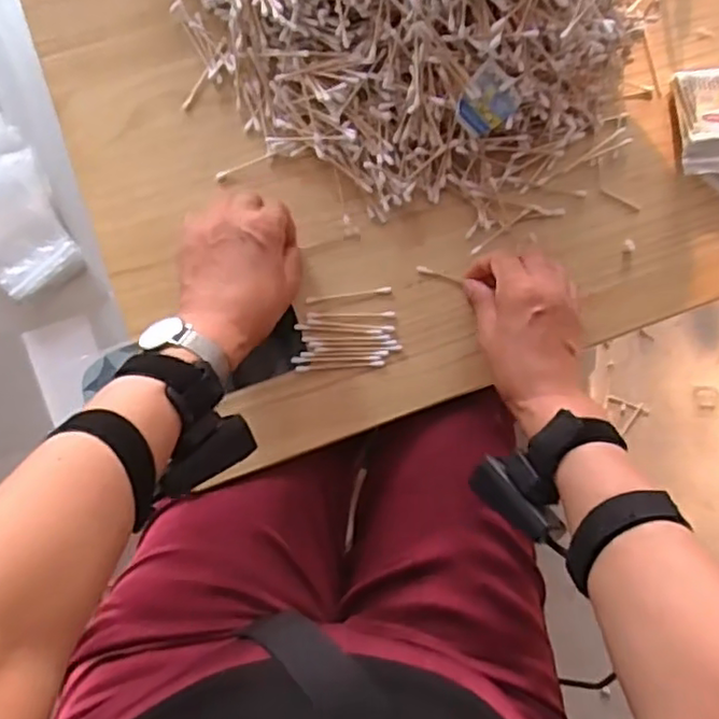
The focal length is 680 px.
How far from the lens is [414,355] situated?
0.564 metres

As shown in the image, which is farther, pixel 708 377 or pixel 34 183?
pixel 708 377

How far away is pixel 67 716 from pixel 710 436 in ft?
3.476

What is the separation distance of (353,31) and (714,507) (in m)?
0.975

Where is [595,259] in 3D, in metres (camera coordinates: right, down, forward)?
(0.207, -0.087, 0.599)

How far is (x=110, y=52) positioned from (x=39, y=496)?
42.4cm

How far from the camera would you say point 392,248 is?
1.908ft

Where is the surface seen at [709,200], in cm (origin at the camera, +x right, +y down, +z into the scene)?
(31.0, -14.1, 60.5)

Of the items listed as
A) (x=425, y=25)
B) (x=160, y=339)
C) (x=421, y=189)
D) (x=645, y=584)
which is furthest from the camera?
(x=421, y=189)

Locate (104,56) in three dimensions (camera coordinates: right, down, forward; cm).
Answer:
(-22.0, -26.2, 59.2)

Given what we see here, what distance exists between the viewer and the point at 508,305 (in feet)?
1.648

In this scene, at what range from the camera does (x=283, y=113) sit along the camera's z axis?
58.3cm

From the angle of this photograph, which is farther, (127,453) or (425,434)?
(425,434)

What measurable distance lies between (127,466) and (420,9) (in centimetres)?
39.6

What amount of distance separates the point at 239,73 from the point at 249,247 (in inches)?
7.97

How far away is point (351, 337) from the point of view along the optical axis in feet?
1.852

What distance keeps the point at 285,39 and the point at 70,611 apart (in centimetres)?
46.2

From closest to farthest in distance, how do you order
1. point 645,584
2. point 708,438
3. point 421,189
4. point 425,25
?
1. point 645,584
2. point 425,25
3. point 421,189
4. point 708,438

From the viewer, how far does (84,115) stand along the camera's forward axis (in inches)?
22.84

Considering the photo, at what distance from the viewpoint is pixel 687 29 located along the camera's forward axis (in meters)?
0.640

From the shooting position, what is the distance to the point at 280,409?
550 millimetres

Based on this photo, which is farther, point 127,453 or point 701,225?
point 701,225

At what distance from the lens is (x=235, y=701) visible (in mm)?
382
